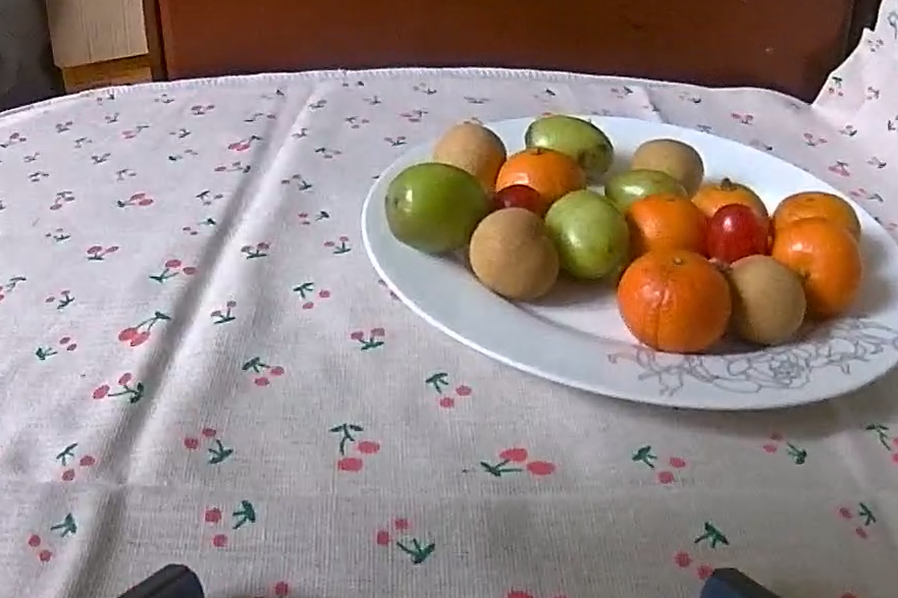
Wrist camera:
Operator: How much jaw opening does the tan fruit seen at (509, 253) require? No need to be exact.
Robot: 1 inch.
